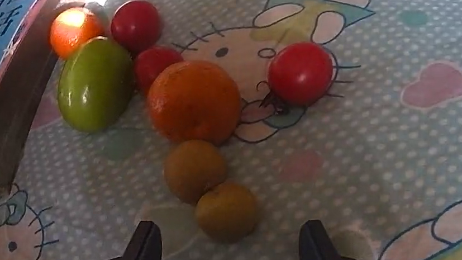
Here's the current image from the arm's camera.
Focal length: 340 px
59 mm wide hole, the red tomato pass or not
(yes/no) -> Yes.
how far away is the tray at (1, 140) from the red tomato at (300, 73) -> About 170 mm.
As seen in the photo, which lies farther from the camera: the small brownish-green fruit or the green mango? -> The green mango.
